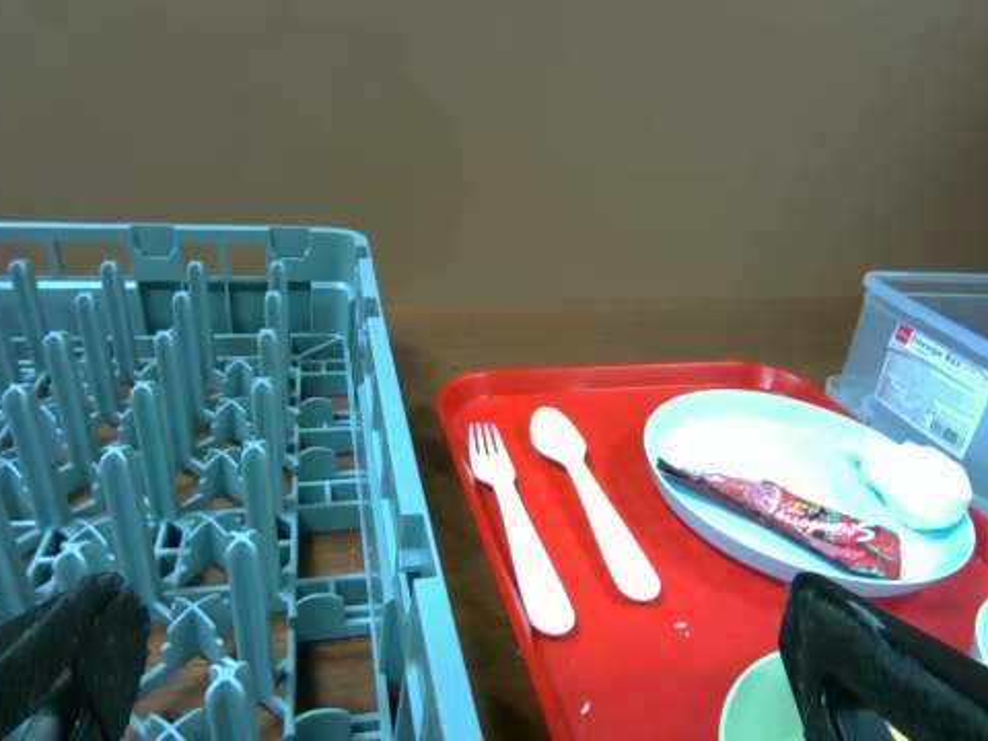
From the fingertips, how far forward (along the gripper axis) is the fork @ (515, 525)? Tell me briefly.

21.3 centimetres from the fingertips.

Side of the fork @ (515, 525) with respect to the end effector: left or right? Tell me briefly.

Right, no doubt.

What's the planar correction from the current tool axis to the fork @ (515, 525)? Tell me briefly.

The gripper should go 2.6 centimetres right and 15.8 centimetres down.

